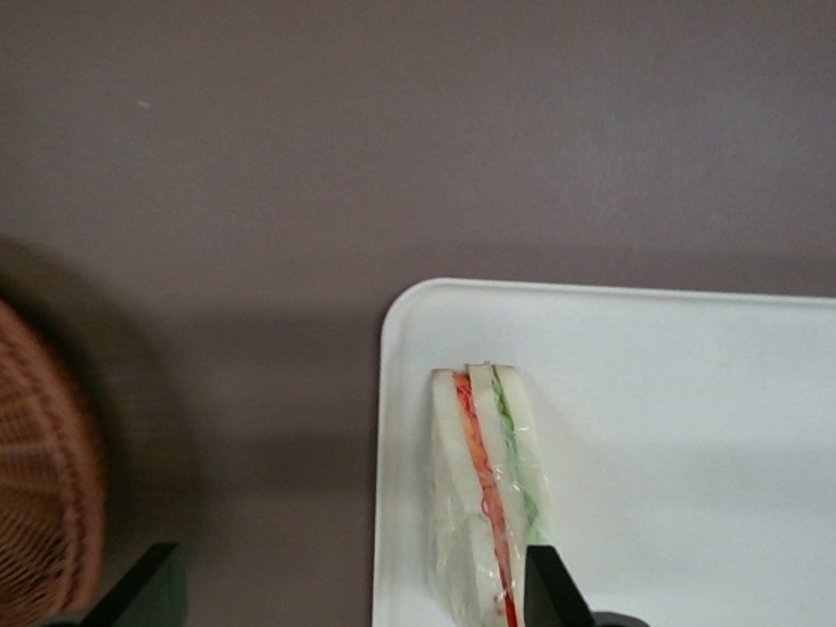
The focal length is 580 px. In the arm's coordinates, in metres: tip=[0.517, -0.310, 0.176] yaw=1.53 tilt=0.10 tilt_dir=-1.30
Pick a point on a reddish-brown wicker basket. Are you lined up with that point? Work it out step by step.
Reddish-brown wicker basket: at (12, 463)
Going straight down, the gripper lands at: (409, 397)
Error right in the picture ≈ -0.243 m
Error up in the picture ≈ -0.041 m
Picture right, in the arm's axes = (cos(yaw), sin(yaw)) = (cos(1.53), sin(1.53)) = (0.041, 0.999)
Picture up, in the arm's axes = (-sin(yaw), cos(yaw)) = (-0.999, 0.041)
Move = error right × picture right + error up × picture up = -0.243 × (0.041, 0.999) + (-0.041) × (-0.999, 0.041) = (0.031, -0.244) m
New position = tip + move = (0.517, -0.310) + (0.031, -0.244) = (0.548, -0.554) m
Distance to move = √(0.031² + (-0.244)²) = 0.246 m
Lined up (within 0.02 m)? 0.246 ≥ 0.02, so no
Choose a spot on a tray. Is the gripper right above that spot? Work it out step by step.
Tray: at (708, 418)
Going straight down, the gripper lands at: (409, 397)
Error right in the picture ≈ 0.168 m
Error up in the picture ≈ -0.011 m
Picture right, in the arm's axes = (cos(yaw), sin(yaw)) = (cos(1.53), sin(1.53)) = (0.041, 0.999)
Picture up, in the arm's axes = (-sin(yaw), cos(yaw)) = (-0.999, 0.041)
Move = error right × picture right + error up × picture up = 0.168 × (0.041, 0.999) + (-0.011) × (-0.999, 0.041) = (0.018, 0.167) m
New position = tip + move = (0.517, -0.310) + (0.018, 0.167) = (0.535, -0.143) m
Distance to move = √(0.018² + 0.167²) = 0.168 m
Lined up (within 0.02 m)? 0.168 ≥ 0.02, so no
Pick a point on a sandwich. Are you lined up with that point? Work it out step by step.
Sandwich: at (490, 485)
Going straight down, the gripper lands at: (409, 397)
Error right in the picture ≈ 0.043 m
Error up in the picture ≈ -0.031 m
Picture right, in the arm's axes = (cos(yaw), sin(yaw)) = (cos(1.53), sin(1.53)) = (0.041, 0.999)
Picture up, in the arm's axes = (-sin(yaw), cos(yaw)) = (-0.999, 0.041)
Move = error right × picture right + error up × picture up = 0.043 × (0.041, 0.999) + (-0.031) × (-0.999, 0.041) = (0.033, 0.042) m
New position = tip + move = (0.517, -0.310) + (0.033, 0.042) = (0.550, -0.268) m
Distance to move = √(0.033² + 0.042²) = 0.053 m
Lined up (within 0.02 m)? 0.053 ≥ 0.02, so no
